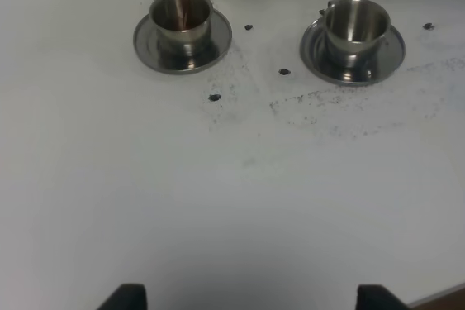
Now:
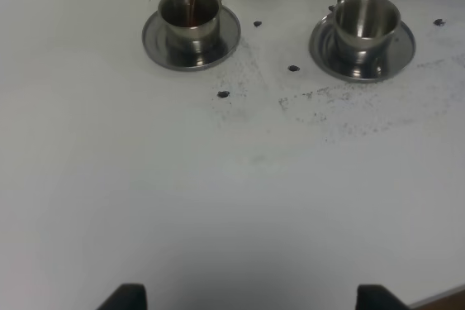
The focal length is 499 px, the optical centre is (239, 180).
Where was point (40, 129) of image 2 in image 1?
[31, 132]
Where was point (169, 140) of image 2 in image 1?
[161, 144]
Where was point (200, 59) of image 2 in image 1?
[191, 63]
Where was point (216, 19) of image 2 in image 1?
[208, 22]
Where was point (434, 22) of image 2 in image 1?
[424, 26]
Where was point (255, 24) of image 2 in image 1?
[246, 27]
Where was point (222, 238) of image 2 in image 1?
[214, 241]
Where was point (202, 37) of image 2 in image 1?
[194, 40]
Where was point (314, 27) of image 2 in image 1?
[304, 31]
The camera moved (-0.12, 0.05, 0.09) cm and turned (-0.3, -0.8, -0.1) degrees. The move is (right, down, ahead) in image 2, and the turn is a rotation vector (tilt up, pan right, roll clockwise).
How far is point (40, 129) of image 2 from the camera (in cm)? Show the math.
Match in image 1: (31, 132)
Lens distortion: small
Corrected for the turn = (31, 132) rotated by (0.3, 0.8, 0.1) degrees = (39, 129)
Disparity in x = 39 - 40 = -1 px, too small to triangulate
Depth by eye ~ 44.8 cm
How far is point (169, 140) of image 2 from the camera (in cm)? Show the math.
Match in image 1: (161, 144)
Lens distortion: small
Corrected for the turn = (161, 144) rotated by (0.3, 0.8, 0.1) degrees = (168, 141)
Disparity in x = 168 - 169 = -1 px, too small to triangulate
Depth by eye ~ 43.7 cm
